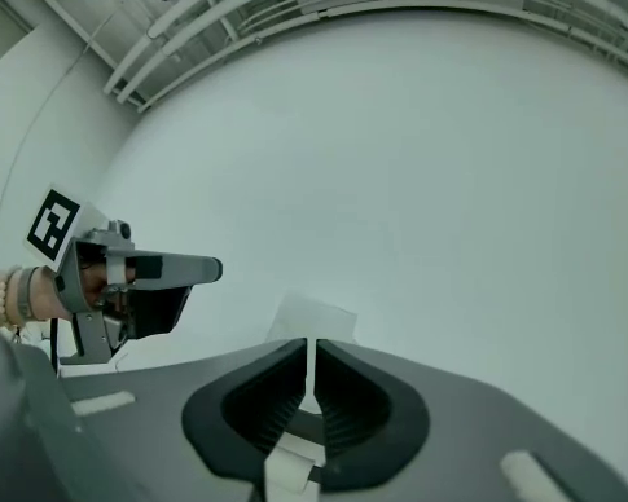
1. What distance separates the spot at x=222, y=137 from the camera?
19.3 inches.
2. i need the depth for the spot at x=170, y=186
19.8 inches.
3. What is the depth value of the spot at x=284, y=194?
13.3 inches.
4. What distance is there between the spot at x=222, y=137 and the spot at x=284, y=194?
13.7 inches.
5. which of the spot at x=380, y=205 and the spot at x=316, y=130 does the camera see from farther away
The spot at x=316, y=130.
6. For this photo, is the spot at x=203, y=324 or the spot at x=157, y=216 closer to the camera?
The spot at x=203, y=324.
7. Compute the norm of the vector from the spot at x=157, y=216 to the spot at x=203, y=324.
15.2 inches.
8. what's the real distance the spot at x=170, y=186 to the spot at x=380, y=205
23.5 inches.
